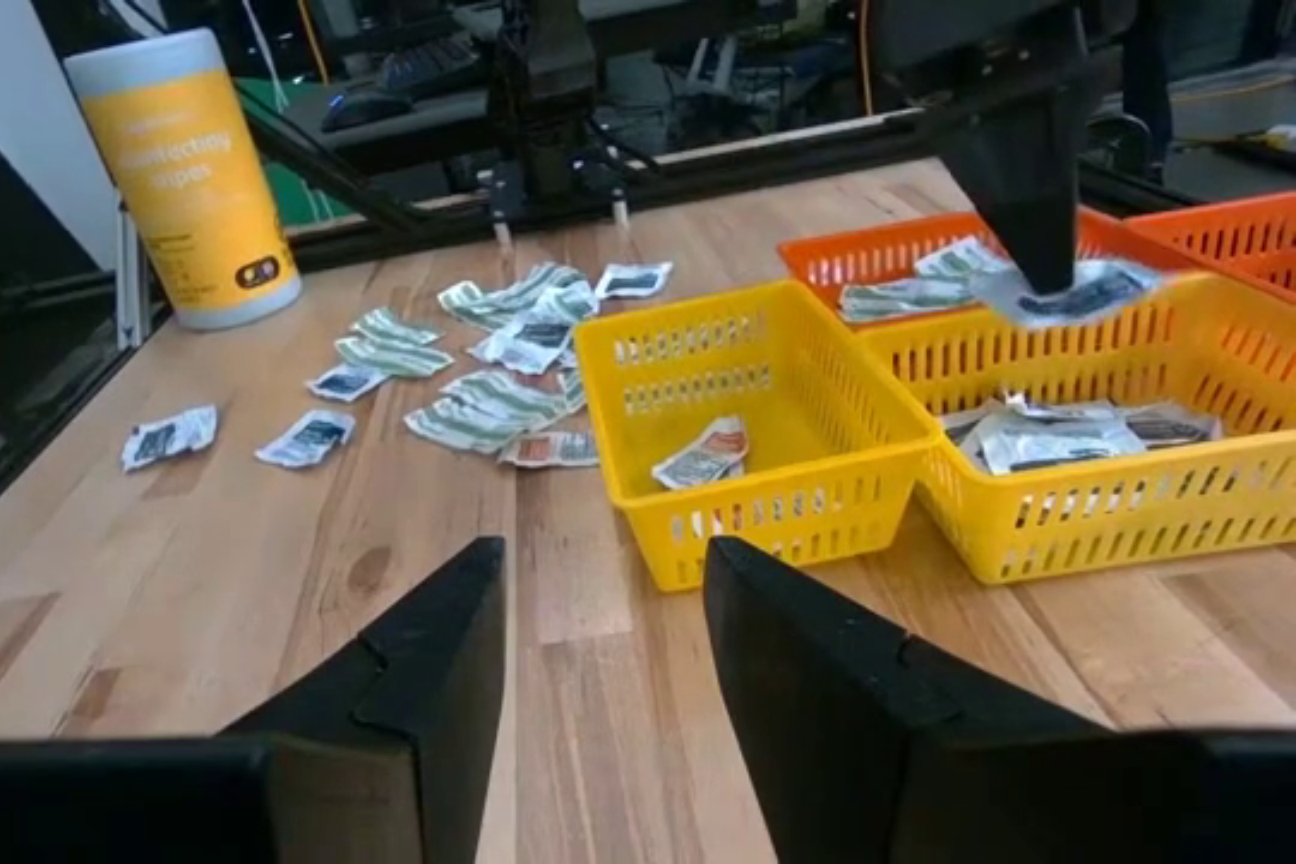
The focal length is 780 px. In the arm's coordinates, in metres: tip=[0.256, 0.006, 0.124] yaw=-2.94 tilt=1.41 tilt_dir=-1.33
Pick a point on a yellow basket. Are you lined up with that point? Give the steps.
Yellow basket: pixel (750, 356)
Going straight down, the gripper lands: below the image
Error right in the image ≈ 0.073 m
Error up in the image ≈ 0.271 m
Image right, in the arm's axes = (cos(yaw), sin(yaw)) = (cos(-2.94), sin(-2.94)) = (-0.980, -0.200)
Image up, in the arm's axes = (-sin(yaw), cos(yaw)) = (0.200, -0.980)
Move = error right × image right + error up × image up = 0.073 × (-0.980, -0.200) + 0.271 × (0.200, -0.980) = (-0.017, -0.280) m
Target = tip + move = (0.256, 0.006) + (-0.017, -0.280) = (0.239, -0.274) m
Length of the move = √((-0.017)² + (-0.280)²) = 0.281 m
Lined up (within 0.02 m)? 0.281 ≥ 0.02, so no
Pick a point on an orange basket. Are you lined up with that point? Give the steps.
Orange basket: pixel (1234, 236)
Going straight down, the gripper lands: below the image
Error right in the image ≈ 0.303 m
Error up in the image ≈ 0.280 m
Image right, in the arm's axes = (cos(yaw), sin(yaw)) = (cos(-2.94), sin(-2.94)) = (-0.980, -0.200)
Image up, in the arm's axes = (-sin(yaw), cos(yaw)) = (0.200, -0.980)
Move = error right × image right + error up × image up = 0.303 × (-0.980, -0.200) + 0.280 × (0.200, -0.980) = (-0.241, -0.335) m
Target = tip + move = (0.256, 0.006) + (-0.241, -0.335) = (0.015, -0.329) m
Length of the move = √((-0.241)² + (-0.335)²) = 0.413 m
Lined up (within 0.02 m)? 0.413 ≥ 0.02, so no
